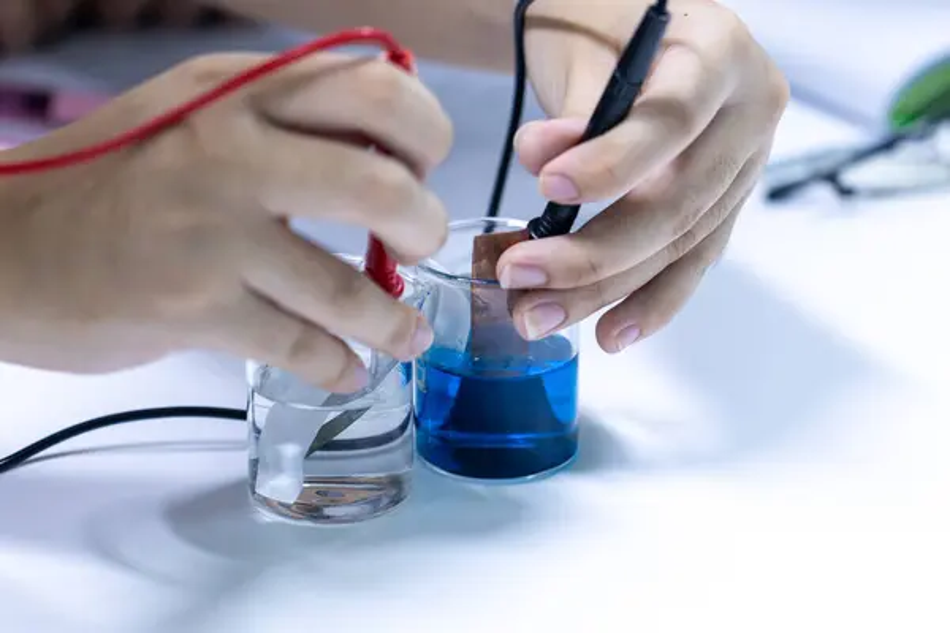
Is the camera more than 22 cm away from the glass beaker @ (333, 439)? yes
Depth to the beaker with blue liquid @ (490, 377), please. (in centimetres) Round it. approximately 54 cm
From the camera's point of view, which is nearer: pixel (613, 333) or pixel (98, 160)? pixel (98, 160)
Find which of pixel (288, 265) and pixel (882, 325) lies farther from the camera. pixel (882, 325)
